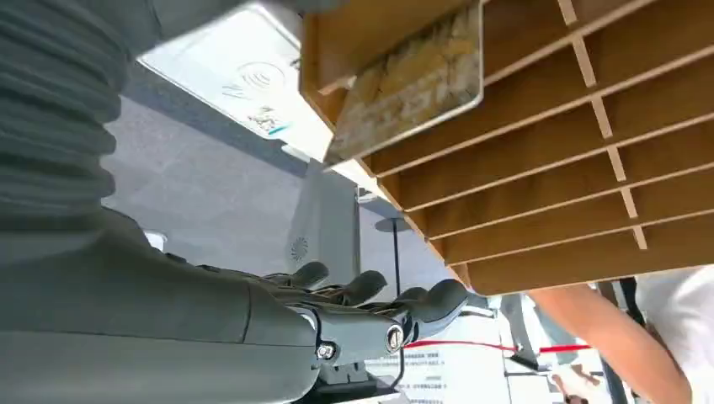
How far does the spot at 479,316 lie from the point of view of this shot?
The depth is 564.2 centimeters.
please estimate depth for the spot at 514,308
Maybe 342.2 centimeters.
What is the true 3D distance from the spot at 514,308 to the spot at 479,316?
Close to 237.9 centimeters.
